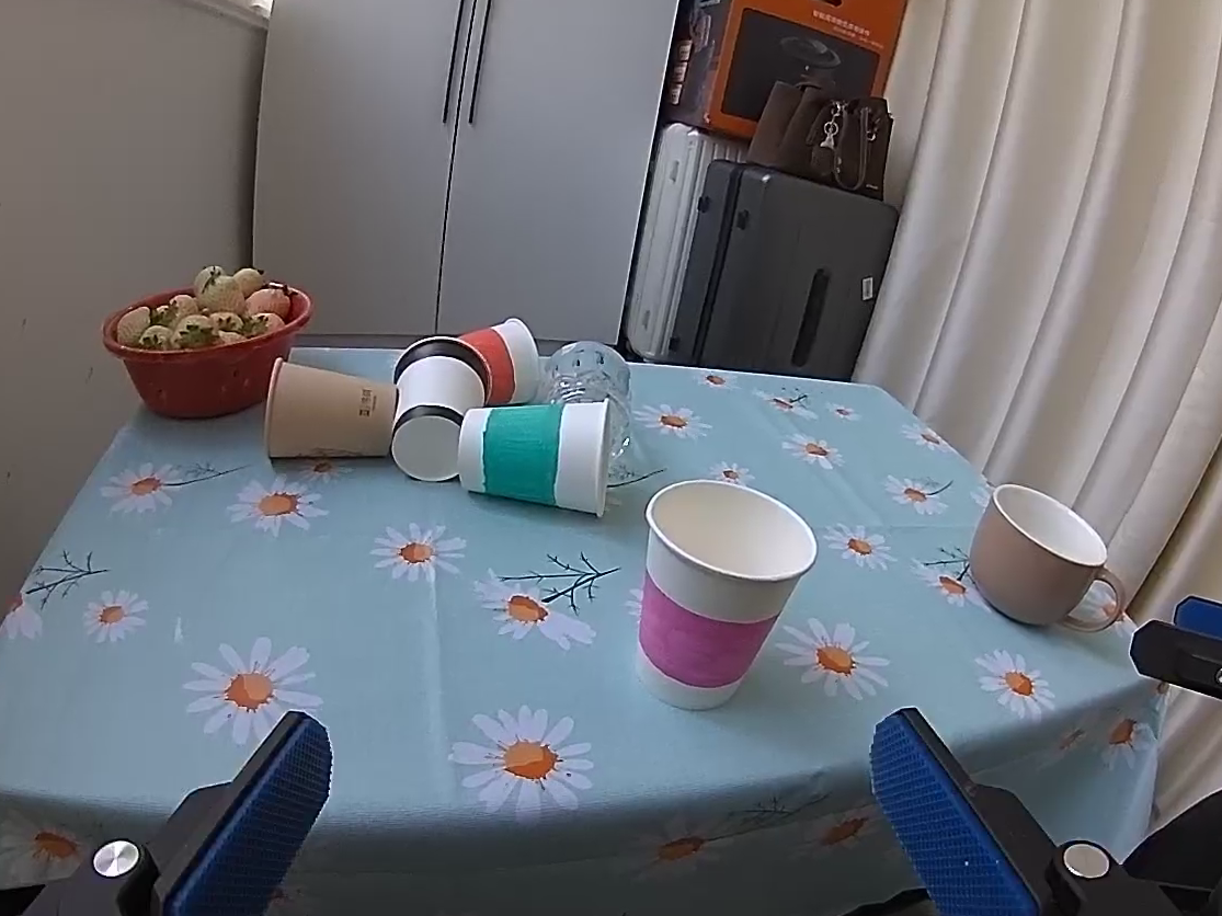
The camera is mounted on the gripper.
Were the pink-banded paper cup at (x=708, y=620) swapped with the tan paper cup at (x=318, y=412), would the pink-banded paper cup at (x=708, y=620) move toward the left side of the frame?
yes
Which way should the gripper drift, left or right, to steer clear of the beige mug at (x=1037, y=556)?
left
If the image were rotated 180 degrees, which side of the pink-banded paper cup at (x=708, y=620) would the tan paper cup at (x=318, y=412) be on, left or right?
right
